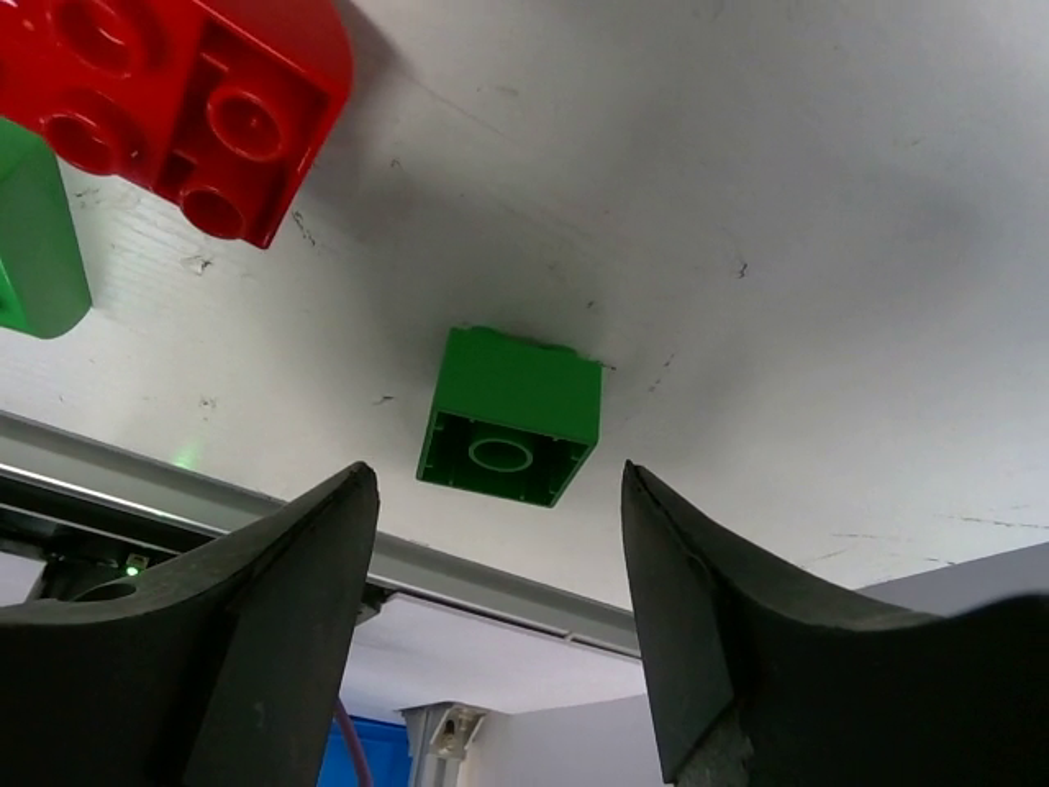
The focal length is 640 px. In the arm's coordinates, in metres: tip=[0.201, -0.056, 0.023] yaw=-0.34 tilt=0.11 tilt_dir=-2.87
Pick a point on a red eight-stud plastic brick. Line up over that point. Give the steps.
Red eight-stud plastic brick: at (205, 102)
Spot straight below the gripper: (497, 474)
Error right in the image ≈ -0.033 m
Error up in the image ≈ 0.089 m
Image right, in the arm's axes = (cos(yaw), sin(yaw)) = (cos(-0.34), sin(-0.34)) = (0.943, -0.333)
Image up, in the arm's axes = (-sin(yaw), cos(yaw)) = (0.333, 0.943)
Move = error right × image right + error up × image up = -0.033 × (0.943, -0.333) + 0.089 × (0.333, 0.943) = (-0.001, 0.095) m
Goal = tip + move = (0.201, -0.056) + (-0.001, 0.095) = (0.200, 0.039) m
Distance to move = √((-0.001)² + 0.095²) = 0.095 m
Lined up before moving (within 0.02 m)? 0.095 ≥ 0.02, so no
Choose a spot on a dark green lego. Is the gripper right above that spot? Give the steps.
Dark green lego: at (515, 417)
Spot straight below the gripper: (497, 474)
Error right in the image ≈ 0.005 m
Error up in the image ≈ 0.033 m
Image right, in the arm's axes = (cos(yaw), sin(yaw)) = (cos(-0.34), sin(-0.34)) = (0.943, -0.333)
Image up, in the arm's axes = (-sin(yaw), cos(yaw)) = (0.333, 0.943)
Move = error right × image right + error up × image up = 0.005 × (0.943, -0.333) + 0.033 × (0.333, 0.943) = (0.016, 0.029) m
Goal = tip + move = (0.201, -0.056) + (0.016, 0.029) = (0.217, -0.027) m
Distance to move = √(0.016² + 0.029²) = 0.033 m
Lined up (within 0.02 m)? 0.033 ≥ 0.02, so no
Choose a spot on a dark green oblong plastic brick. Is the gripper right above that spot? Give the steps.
Dark green oblong plastic brick: at (45, 295)
Spot straight below the gripper: (497, 474)
Error right in the image ≈ -0.084 m
Error up in the image ≈ 0.046 m
Image right, in the arm's axes = (cos(yaw), sin(yaw)) = (cos(-0.34), sin(-0.34)) = (0.943, -0.333)
Image up, in the arm's axes = (-sin(yaw), cos(yaw)) = (0.333, 0.943)
Move = error right × image right + error up × image up = -0.084 × (0.943, -0.333) + 0.046 × (0.333, 0.943) = (-0.064, 0.071) m
Goal = tip + move = (0.201, -0.056) + (-0.064, 0.071) = (0.137, 0.015) m
Distance to move = √((-0.064)² + 0.071²) = 0.096 m
Lined up (within 0.02 m)? 0.096 ≥ 0.02, so no
